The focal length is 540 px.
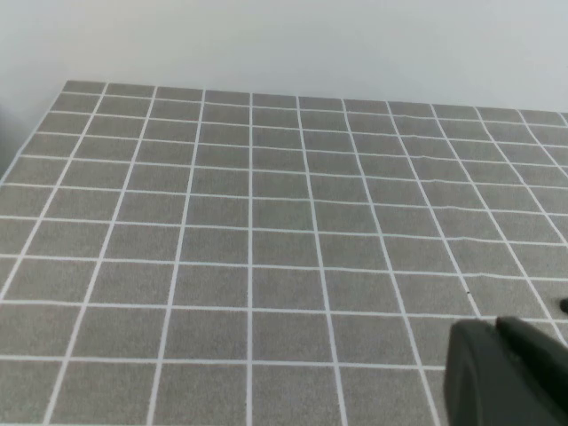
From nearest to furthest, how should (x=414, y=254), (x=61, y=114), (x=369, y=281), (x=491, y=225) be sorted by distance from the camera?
(x=369, y=281), (x=414, y=254), (x=491, y=225), (x=61, y=114)

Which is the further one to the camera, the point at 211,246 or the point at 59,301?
the point at 211,246

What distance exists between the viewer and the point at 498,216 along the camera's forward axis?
1.393ft

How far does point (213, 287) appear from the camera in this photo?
32.9cm

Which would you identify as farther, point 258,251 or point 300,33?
point 300,33

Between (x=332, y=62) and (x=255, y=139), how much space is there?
0.13 metres

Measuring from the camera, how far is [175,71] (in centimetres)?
53.6

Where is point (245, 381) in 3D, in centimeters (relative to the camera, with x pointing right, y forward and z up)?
(-1.9, 28.0, -8.1)

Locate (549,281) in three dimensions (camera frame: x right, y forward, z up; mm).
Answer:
(182, 368, -38)

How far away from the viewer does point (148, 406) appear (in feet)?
0.86

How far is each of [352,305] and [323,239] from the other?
0.211 ft

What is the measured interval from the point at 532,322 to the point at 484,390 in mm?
288

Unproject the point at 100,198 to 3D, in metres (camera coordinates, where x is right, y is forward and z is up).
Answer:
(-0.130, 0.388, 0.019)

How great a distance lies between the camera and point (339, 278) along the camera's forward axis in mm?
349

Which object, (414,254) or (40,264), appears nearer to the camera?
(40,264)

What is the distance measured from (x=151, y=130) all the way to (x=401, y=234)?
0.23 metres

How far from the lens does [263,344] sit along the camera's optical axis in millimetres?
299

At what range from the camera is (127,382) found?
0.27 meters

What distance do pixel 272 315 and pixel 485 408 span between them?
24.7 cm

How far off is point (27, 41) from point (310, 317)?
0.39 m

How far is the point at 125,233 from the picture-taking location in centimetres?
36.1

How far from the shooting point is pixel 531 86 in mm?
573

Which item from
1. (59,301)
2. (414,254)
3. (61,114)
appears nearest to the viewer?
(59,301)
